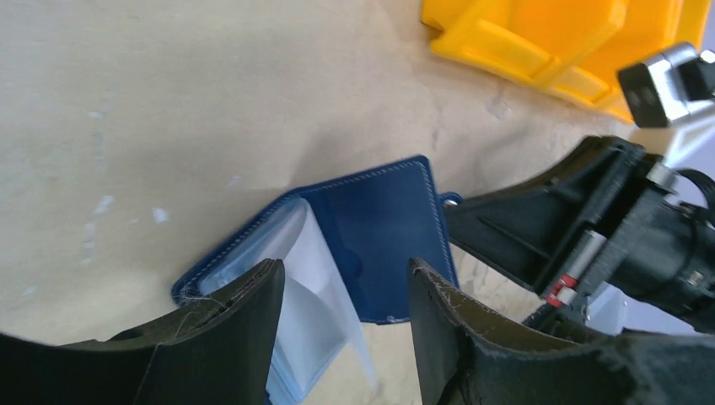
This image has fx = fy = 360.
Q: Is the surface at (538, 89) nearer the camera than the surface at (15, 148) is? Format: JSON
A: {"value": false}
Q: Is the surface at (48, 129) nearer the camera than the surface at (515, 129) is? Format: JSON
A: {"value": true}
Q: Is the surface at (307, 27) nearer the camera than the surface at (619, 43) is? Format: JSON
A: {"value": true}
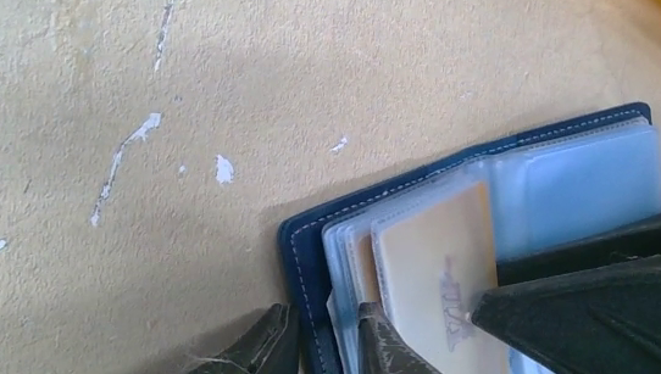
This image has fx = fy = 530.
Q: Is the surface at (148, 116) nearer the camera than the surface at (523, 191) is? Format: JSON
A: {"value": true}
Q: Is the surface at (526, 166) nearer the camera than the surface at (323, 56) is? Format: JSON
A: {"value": false}
